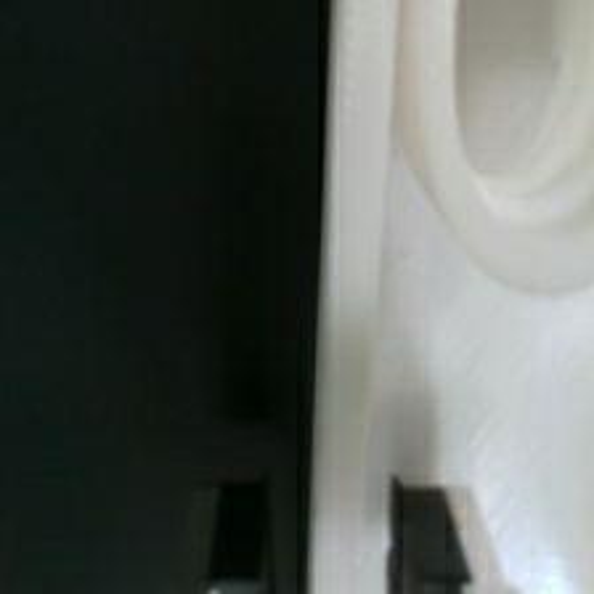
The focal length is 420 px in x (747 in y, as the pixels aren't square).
### How far away does the point at (120,144) sit from the point where this was shot in cm? Leave out the unit.
7.9

### Under 6 centimetres from the camera, the point at (163,428)? Return a boolean.
false

### How much is the distance from the point at (120,144) to the point at (547,88) in cm? Leave out the unit.
7.6

### How far from the camera would you say the point at (290,247) is in cm? Leave out the unit.
7.5

### For this image, determine the depth of the point at (263,346). In cm, please. Leave out the unit.
8.1

